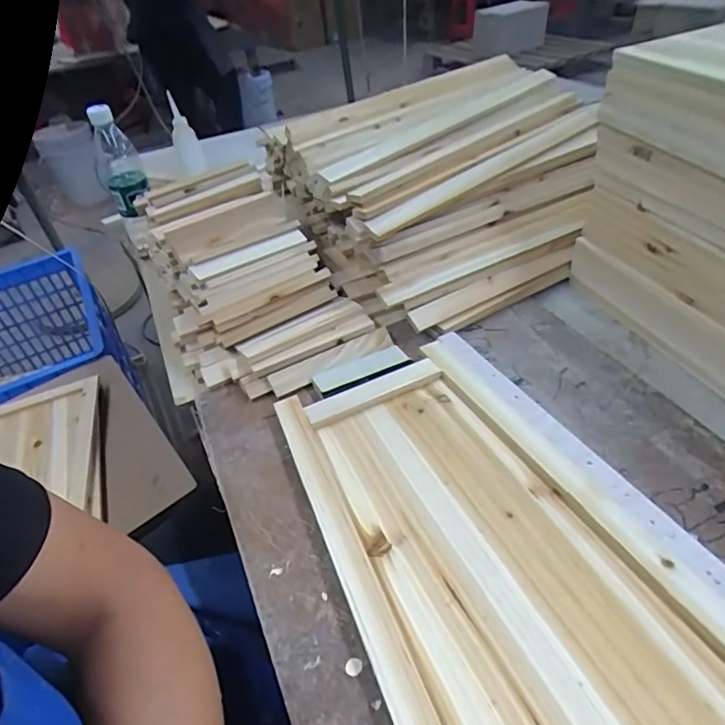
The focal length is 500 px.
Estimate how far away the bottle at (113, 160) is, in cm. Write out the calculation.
Edge pixels: (96, 104), (137, 216)
Physical span ≈ 18.9 cm
Span in pixels = √((137 − 96)² + (216 − 104)²) = 119 px
Distance from the camera = focal length × physical span ÷ span in pixels = 500 × 18.9 ÷ 119 = 79.4 cm
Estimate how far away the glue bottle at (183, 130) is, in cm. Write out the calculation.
Edge pixels: (166, 91), (200, 174)
Physical span ≈ 19.8 cm
Span in pixels = √((200 − 166)² + (174 − 91)²) = 90 px
Distance from the camera = focal length × physical span ÷ span in pixels = 500 × 19.8 ÷ 90 = 110.0 cm
